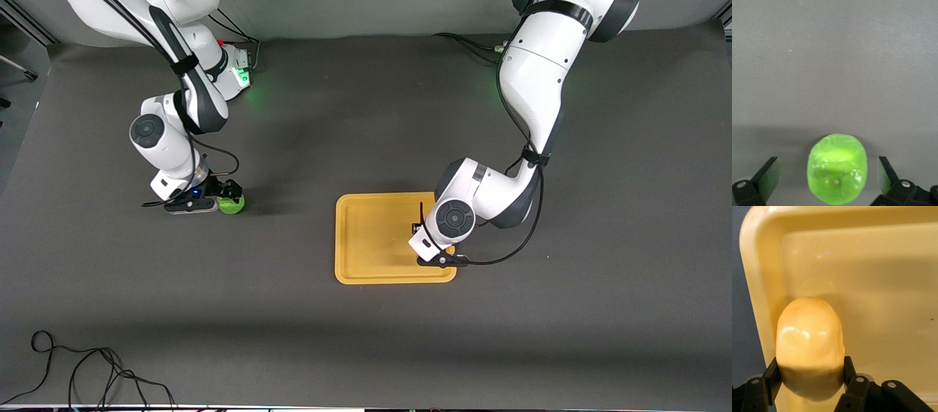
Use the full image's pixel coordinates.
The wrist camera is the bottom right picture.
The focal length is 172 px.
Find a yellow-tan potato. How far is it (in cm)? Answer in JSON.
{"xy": [809, 337], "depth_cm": 12.8}
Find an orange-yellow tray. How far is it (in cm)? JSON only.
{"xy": [893, 287], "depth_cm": 17.1}
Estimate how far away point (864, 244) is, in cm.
15.8
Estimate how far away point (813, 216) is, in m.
0.136
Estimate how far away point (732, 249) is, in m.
0.166
